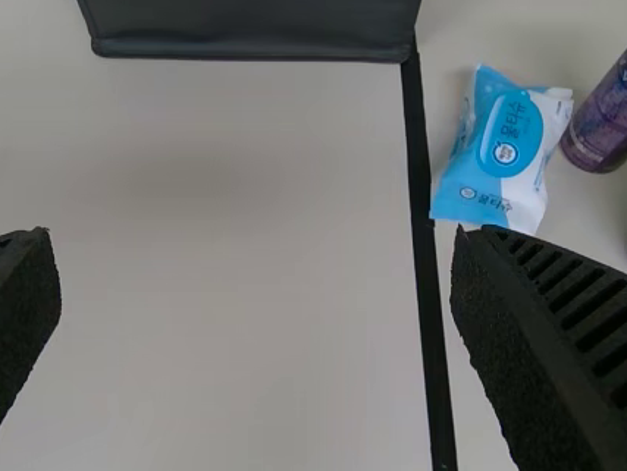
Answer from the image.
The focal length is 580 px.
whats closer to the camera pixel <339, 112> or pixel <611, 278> Pixel <611, 278>.
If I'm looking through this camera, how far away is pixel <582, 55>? Around 554mm.
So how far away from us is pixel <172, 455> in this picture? Around 404mm.
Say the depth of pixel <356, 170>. Around 494mm.
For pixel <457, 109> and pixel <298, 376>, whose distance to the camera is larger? Pixel <457, 109>.
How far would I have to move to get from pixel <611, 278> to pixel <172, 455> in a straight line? Around 375mm.
